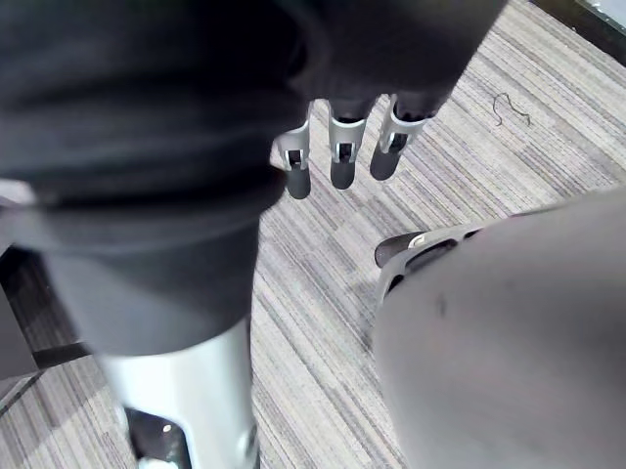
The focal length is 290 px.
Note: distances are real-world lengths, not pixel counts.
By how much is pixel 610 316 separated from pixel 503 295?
0.137 ft

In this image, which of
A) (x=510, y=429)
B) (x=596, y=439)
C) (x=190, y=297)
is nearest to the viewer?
(x=190, y=297)

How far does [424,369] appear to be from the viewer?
131 mm

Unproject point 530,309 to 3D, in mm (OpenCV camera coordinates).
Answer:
(102, 29, 134)

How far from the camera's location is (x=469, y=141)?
0.632 meters

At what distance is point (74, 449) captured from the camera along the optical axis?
808 millimetres

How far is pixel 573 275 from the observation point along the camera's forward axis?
0.126 meters

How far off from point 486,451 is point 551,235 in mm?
100

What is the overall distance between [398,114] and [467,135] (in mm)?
617

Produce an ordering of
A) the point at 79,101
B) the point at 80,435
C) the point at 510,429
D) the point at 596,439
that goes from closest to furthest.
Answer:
the point at 79,101
the point at 596,439
the point at 510,429
the point at 80,435

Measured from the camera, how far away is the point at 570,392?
0.353 feet

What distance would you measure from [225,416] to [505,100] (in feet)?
2.583

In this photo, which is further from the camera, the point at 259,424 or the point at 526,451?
the point at 259,424

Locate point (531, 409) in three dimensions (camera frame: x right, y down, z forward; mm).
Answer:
(90, 65, 117)

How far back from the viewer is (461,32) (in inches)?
2.88

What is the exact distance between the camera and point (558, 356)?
11.7cm

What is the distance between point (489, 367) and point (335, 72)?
0.145m

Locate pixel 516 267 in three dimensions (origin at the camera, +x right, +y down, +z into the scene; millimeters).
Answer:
(75, 8, 105)

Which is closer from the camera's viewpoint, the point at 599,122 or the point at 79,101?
the point at 79,101

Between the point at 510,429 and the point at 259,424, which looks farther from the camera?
the point at 259,424

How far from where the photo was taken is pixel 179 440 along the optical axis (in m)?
0.065

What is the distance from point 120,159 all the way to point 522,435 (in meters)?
0.162

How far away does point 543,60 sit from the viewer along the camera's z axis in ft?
2.006
